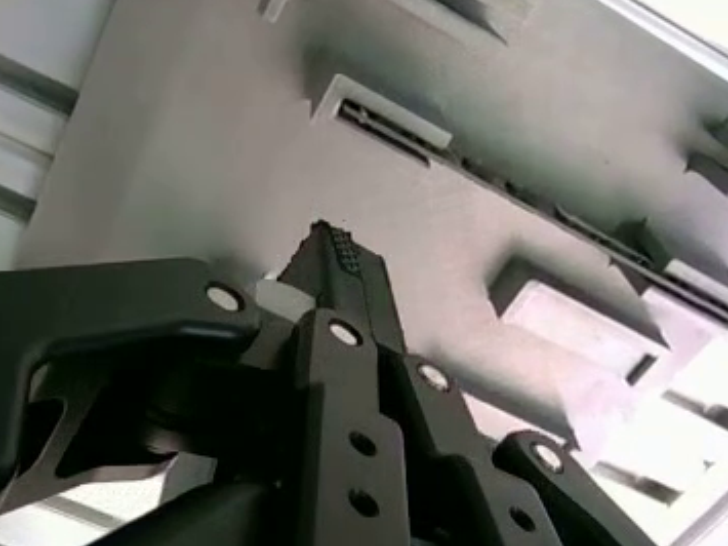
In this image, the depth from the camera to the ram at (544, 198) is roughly 25.0 centimeters.
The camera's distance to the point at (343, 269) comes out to 15.8 centimeters.
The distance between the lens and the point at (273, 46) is 22.9 centimeters.
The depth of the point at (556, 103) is 24.2 centimeters.
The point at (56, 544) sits 32.3 centimeters from the camera.
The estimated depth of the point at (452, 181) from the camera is 25.1 centimeters.
